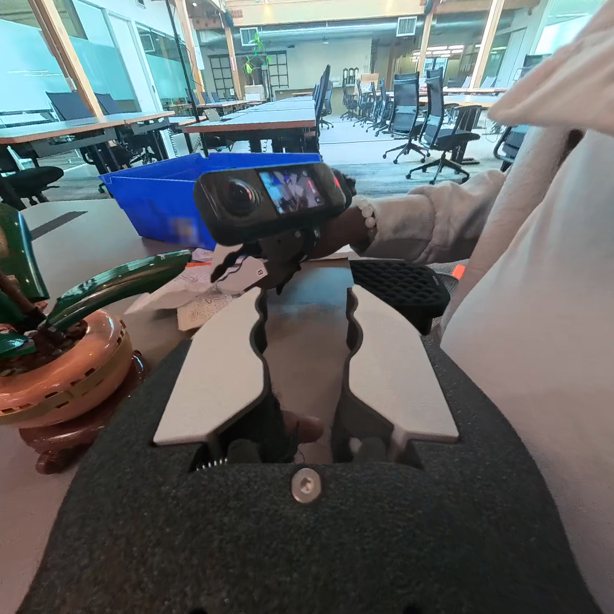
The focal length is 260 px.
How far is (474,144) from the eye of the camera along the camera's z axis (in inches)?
158.98

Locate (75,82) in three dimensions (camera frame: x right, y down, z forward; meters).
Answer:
(-2.884, -2.804, 3.211)

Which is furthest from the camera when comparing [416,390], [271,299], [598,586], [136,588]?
[271,299]

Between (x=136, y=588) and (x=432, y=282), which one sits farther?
(x=432, y=282)

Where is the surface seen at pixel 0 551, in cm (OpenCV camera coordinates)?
(-16.4, 13.1, 13.8)

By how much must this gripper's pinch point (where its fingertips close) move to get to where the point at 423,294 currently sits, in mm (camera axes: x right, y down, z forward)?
(158, -8, 207)

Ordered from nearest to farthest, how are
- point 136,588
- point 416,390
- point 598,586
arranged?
point 136,588 < point 416,390 < point 598,586

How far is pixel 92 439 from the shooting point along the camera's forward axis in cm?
16.6

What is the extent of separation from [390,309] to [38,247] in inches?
24.30

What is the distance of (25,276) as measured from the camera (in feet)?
0.51

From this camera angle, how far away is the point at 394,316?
0.337ft

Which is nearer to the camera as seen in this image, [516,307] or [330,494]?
[330,494]

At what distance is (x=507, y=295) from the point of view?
0.563 ft

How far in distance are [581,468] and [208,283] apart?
12.75 inches

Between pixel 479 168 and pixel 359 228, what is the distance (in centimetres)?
406.4

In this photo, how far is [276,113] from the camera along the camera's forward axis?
6.149 feet

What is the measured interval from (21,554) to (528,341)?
0.30 meters

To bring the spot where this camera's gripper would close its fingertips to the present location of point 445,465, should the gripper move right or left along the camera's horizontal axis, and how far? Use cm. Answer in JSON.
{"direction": "right", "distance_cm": 3.0}

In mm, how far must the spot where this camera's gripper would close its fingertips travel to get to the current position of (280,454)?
105

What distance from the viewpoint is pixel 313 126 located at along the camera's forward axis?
4.802 feet

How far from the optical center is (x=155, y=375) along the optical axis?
3.10 inches

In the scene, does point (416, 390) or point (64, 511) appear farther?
point (416, 390)

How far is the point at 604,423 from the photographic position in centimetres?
12.0

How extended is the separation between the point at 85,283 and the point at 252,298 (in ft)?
0.38

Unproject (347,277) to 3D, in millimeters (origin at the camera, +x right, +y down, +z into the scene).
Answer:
(51, -38, 329)

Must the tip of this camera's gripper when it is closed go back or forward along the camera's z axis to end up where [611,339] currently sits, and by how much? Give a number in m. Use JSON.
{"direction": "back", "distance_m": 0.020}
